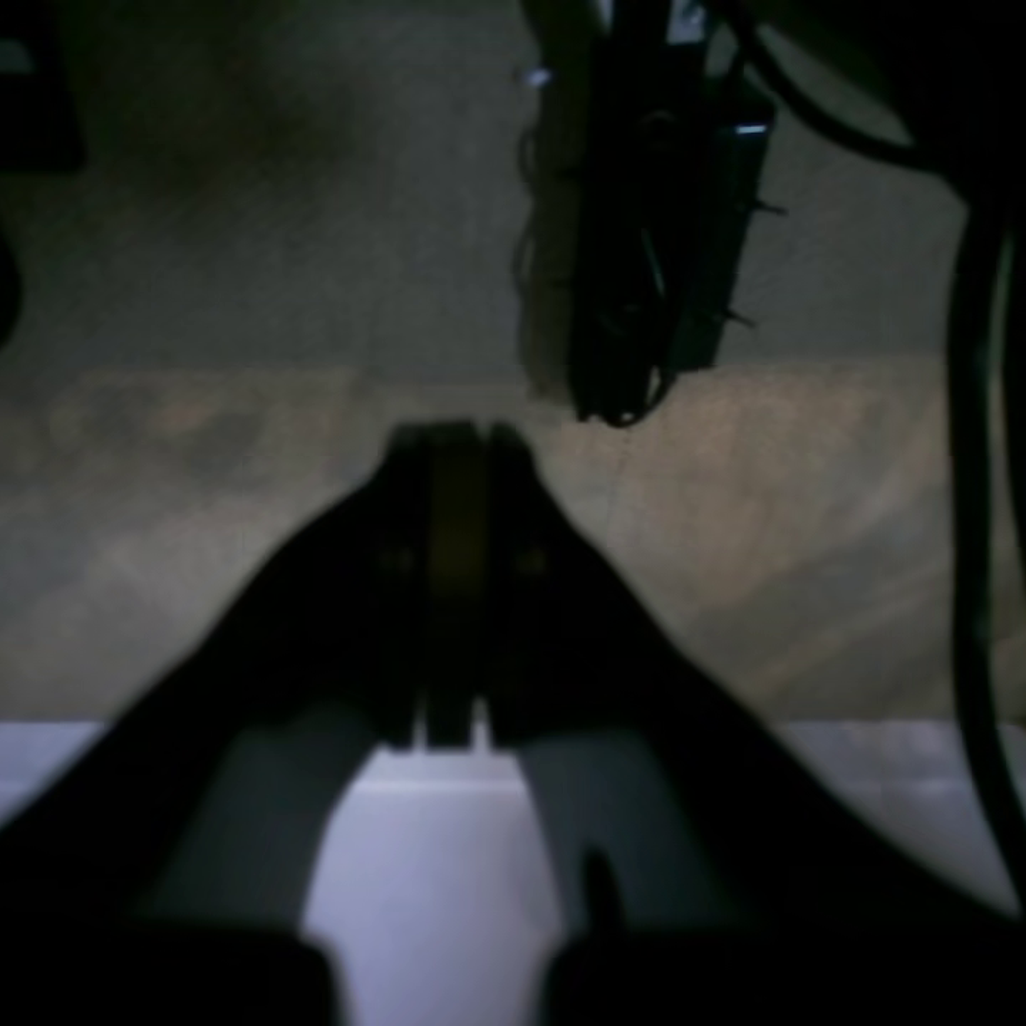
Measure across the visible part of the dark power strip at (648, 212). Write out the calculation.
True span: about 10.7 cm
Edge pixels: (580, 205), (748, 223)
Span in the image = sqrt((748 - 580)^2 + (223 - 205)^2) = 169 px
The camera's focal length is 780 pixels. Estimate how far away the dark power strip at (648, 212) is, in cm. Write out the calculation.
Distance = focal length * true span / span in the image = 780 * 10.7 / 169 = 49.4 cm
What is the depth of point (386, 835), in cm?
92.7
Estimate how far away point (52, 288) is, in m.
0.584
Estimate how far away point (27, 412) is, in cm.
66.4
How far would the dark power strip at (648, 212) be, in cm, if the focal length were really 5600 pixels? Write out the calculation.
Distance = focal length * true span / span in the image = 5600 * 10.7 / 169 = 354.6 cm
